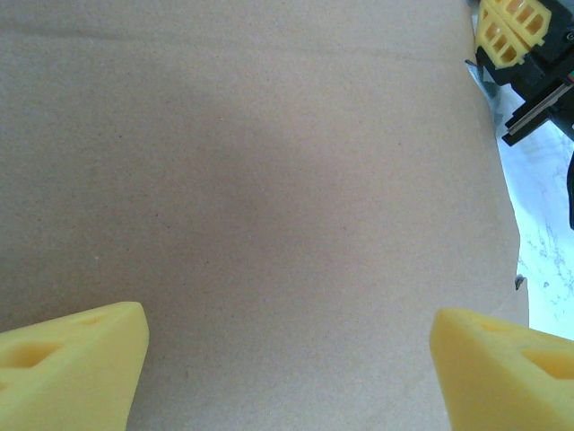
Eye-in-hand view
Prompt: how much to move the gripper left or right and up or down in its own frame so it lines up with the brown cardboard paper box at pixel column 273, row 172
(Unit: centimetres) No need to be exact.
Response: left: 1, up: 2

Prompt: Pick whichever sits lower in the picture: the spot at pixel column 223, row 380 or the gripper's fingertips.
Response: the spot at pixel column 223, row 380

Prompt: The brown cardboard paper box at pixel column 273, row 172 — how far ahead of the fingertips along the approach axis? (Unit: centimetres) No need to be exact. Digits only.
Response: 5

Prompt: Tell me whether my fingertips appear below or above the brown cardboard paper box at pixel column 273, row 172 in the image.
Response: below

